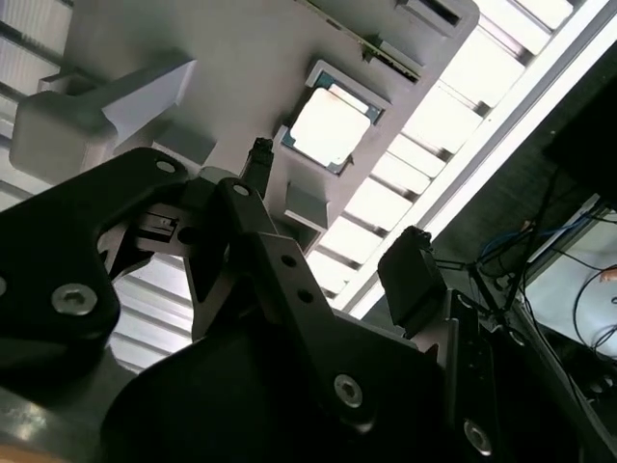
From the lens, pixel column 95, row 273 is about 6.6 cm away.
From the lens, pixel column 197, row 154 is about 25.1 cm away.
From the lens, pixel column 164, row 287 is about 35.7 cm away.
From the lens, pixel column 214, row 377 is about 6.3 cm away.
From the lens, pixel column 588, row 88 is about 104.6 cm away.
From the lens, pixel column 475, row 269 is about 122.3 cm away.
